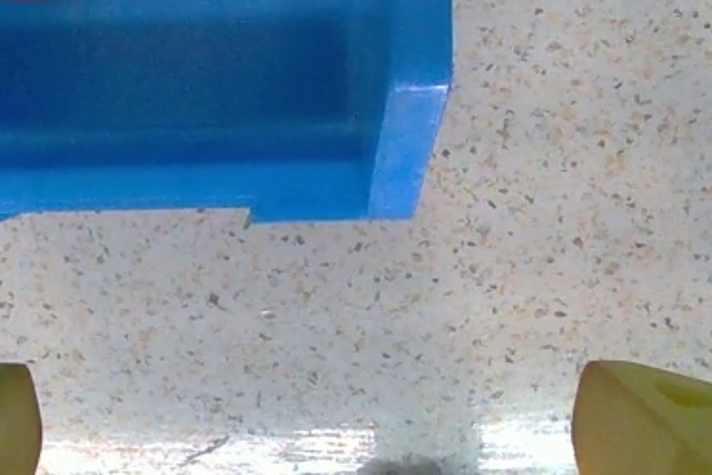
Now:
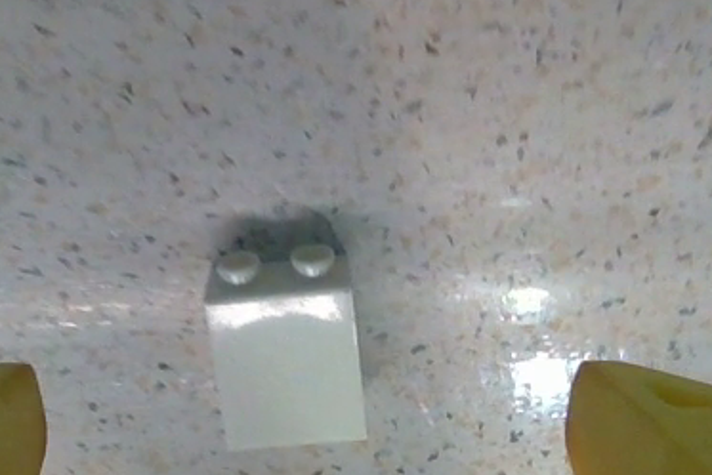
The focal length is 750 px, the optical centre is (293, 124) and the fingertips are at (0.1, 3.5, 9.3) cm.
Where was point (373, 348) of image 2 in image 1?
out of view
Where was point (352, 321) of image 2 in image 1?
out of view
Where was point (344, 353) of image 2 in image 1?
out of view
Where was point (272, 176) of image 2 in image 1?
[403, 435]
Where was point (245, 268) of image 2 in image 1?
out of view
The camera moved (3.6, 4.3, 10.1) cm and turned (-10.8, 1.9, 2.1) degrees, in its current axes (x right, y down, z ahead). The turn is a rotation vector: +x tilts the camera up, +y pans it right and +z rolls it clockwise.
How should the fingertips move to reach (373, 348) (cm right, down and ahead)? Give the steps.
Match in image 1: out of view, so can't triangulate
Estimated depth ≈ 17.6 cm
Right of the camera = (x − centre x) × depth / focal length = (373 − 293) × 17.6 / 750 = 1.9 cm
Down from the camera = (y − centre y) × depth / focal length = (348 − 124) × 17.6 / 750 = 5.3 cm
Offset = (right, down, depth) − fingertips = (1.9, 5.3, 17.6) − (0.1, 3.5, 9.3) = (1.8, 1.8, 8.3) cm
Between the fingers? no
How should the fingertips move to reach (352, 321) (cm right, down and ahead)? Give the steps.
Match in image 1: out of view, so can't triangulate
Estimated depth ≈ 15.6 cm
Right of the camera = (x − centre x) × depth / focal length = (352 − 293) × 15.6 / 750 = 1.2 cm
Down from the camera = (y − centre y) × depth / focal length = (321 − 124) × 15.6 / 750 = 4.1 cm
Offset = (right, down, depth) − fingertips = (1.2, 4.1, 15.6) − (0.1, 3.5, 9.3) = (1.1, 0.6, 6.3) cm
Between the fingers? no
